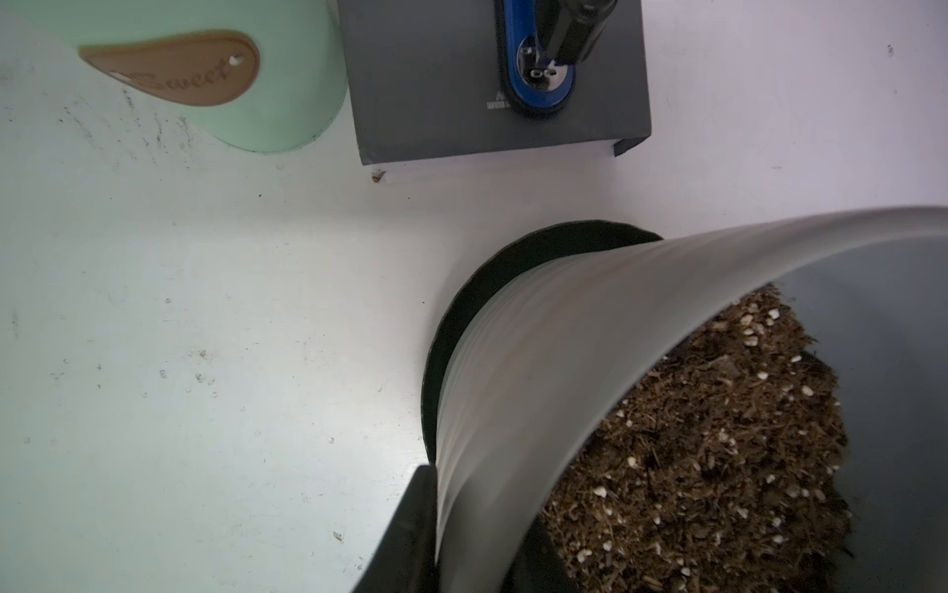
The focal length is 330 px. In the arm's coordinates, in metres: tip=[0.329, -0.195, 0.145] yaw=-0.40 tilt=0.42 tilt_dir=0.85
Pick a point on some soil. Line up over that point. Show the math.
Soil: at (696, 499)
Spot straight below the gripper: (442, 356)
Offset right in the picture ≈ 0.117 m
Offset up in the picture ≈ -0.047 m
Picture right, in the arm's axes = (cos(yaw), sin(yaw)) = (cos(-0.40), sin(-0.40)) = (0.921, -0.389)
Picture up, in the arm's axes = (-sin(yaw), cos(yaw)) = (0.389, 0.921)
Move = offset right × picture right + offset up × picture up = 0.117 × (0.921, -0.389) + (-0.047) × (0.389, 0.921) = (0.089, -0.089) m
New position = tip + move = (0.329, -0.195) + (0.089, -0.089) = (0.418, -0.284) m
Length of the move = √(0.089² + (-0.089)²) = 0.126 m
Lined up before the move (within 0.02 m)? 0.126 ≥ 0.02, so no
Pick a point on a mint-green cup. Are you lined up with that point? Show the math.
Mint-green cup: at (291, 104)
Spot straight below the gripper: (442, 356)
Offset right in the picture ≈ -0.079 m
Offset up in the picture ≈ 0.138 m
Picture right, in the arm's axes = (cos(yaw), sin(yaw)) = (cos(-0.40), sin(-0.40)) = (0.921, -0.389)
Picture up, in the arm's axes = (-sin(yaw), cos(yaw)) = (0.389, 0.921)
Move = offset right × picture right + offset up × picture up = -0.079 × (0.921, -0.389) + 0.138 × (0.389, 0.921) = (-0.019, 0.158) m
New position = tip + move = (0.329, -0.195) + (-0.019, 0.158) = (0.310, -0.037) m
Length of the move = √((-0.019)² + 0.158²) = 0.159 m
Lined up (within 0.02 m)? 0.159 ≥ 0.02, so no
